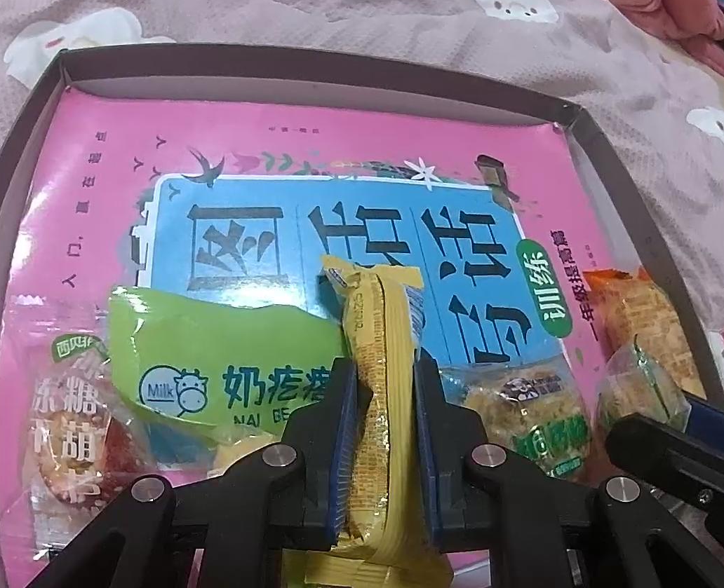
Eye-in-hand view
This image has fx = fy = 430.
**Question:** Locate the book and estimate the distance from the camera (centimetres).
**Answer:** (x=104, y=174), 15.3 centimeters

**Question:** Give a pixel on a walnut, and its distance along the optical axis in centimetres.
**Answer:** can't see any walnut

